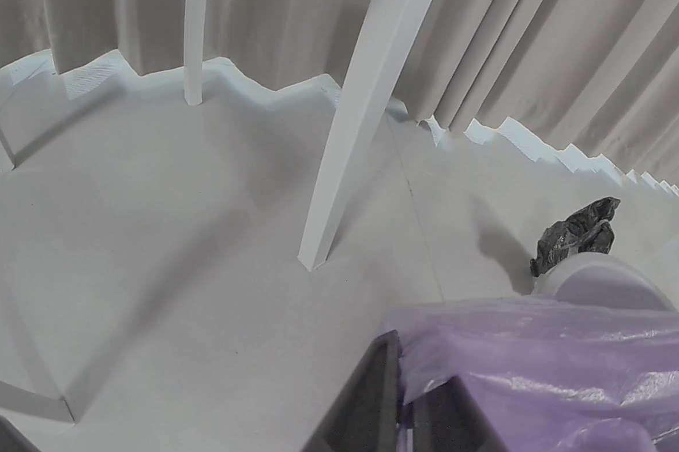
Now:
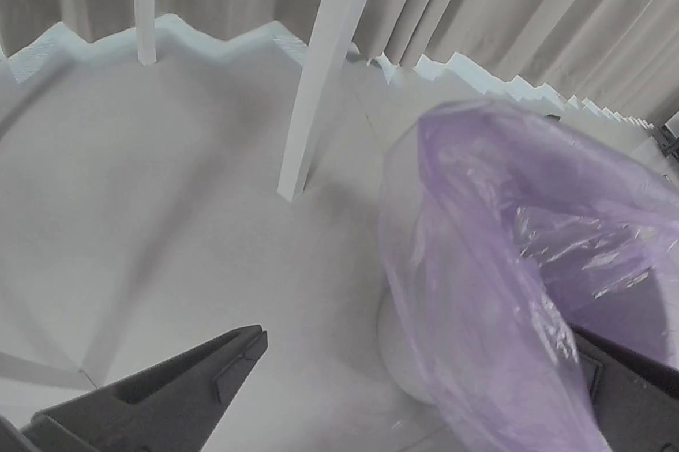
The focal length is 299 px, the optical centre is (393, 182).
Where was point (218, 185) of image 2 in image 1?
[238, 241]
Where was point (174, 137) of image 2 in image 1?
[204, 182]
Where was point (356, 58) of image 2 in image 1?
[404, 118]
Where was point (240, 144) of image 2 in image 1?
[269, 200]
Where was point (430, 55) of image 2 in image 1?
[481, 120]
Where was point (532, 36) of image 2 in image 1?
[589, 104]
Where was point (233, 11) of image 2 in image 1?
[283, 63]
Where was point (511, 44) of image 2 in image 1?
[566, 111]
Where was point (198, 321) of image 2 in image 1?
[188, 382]
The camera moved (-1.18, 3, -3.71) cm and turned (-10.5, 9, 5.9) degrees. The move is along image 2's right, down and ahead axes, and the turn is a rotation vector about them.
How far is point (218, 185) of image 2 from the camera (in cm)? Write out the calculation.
In image 1: (238, 241)
Lens distortion: too large to triangulate
Depth ≈ 35.4 cm
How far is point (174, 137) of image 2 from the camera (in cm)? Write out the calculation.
In image 1: (204, 182)
Lens distortion: too large to triangulate
Depth ≈ 36.1 cm
